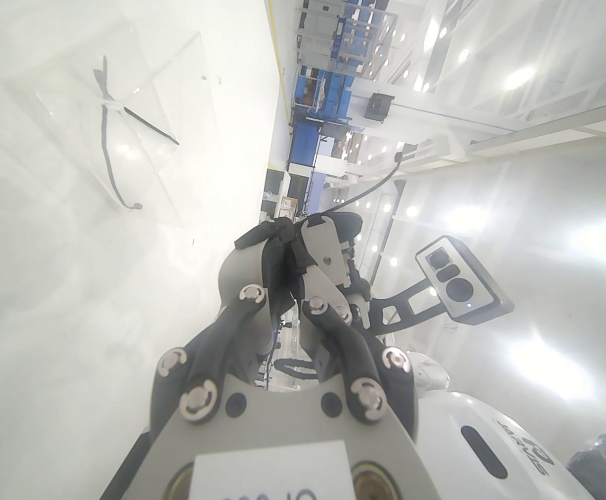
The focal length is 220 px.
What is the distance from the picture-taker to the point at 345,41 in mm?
4116

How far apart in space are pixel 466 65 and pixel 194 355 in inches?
257.65

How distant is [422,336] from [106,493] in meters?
6.22

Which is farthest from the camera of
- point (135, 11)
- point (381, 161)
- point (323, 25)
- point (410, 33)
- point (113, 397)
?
point (381, 161)

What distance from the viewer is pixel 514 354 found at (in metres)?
4.00

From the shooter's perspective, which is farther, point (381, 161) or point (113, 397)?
point (381, 161)

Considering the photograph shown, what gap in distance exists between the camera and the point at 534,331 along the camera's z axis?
3.81m

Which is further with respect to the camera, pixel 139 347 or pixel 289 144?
pixel 289 144

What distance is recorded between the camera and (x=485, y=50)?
419.5 cm

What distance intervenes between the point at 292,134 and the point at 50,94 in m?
6.10

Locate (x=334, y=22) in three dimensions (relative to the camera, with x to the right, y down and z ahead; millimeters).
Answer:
(546, -4051, 3936)

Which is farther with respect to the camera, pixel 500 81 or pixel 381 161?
pixel 381 161

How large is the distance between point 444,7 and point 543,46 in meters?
2.04

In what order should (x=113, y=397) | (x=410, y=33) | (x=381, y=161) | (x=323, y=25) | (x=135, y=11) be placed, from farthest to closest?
(x=381, y=161), (x=410, y=33), (x=323, y=25), (x=113, y=397), (x=135, y=11)

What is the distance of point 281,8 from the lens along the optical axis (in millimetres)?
3147

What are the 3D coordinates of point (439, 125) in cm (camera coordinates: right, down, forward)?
(295.5, -271.3, 501.3)

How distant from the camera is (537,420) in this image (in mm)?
3687

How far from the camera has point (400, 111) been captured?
496.6 cm

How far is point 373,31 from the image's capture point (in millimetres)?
4093

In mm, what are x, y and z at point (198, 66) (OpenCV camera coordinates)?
(-109, -191, 221)

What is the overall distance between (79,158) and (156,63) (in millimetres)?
104

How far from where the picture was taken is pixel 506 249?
165.80 inches

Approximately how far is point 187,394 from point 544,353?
5412mm
